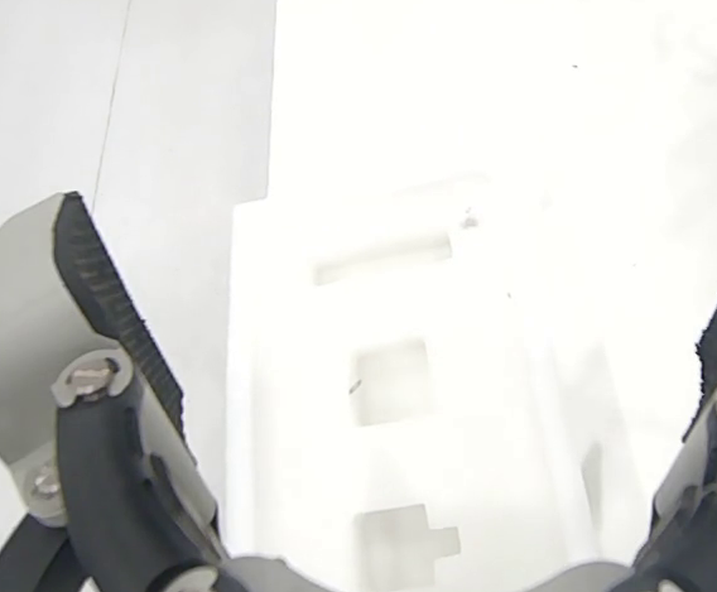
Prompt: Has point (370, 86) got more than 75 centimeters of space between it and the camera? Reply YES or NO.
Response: NO

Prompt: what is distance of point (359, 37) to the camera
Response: About 52.2 centimeters.

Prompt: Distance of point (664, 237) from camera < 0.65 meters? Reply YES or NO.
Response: YES

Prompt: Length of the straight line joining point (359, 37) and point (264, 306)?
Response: Estimated: 26.8 centimeters.

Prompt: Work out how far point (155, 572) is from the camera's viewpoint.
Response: Point (155, 572) sits about 7.4 centimeters away.

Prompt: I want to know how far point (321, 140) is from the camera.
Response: Maybe 49.4 centimeters.

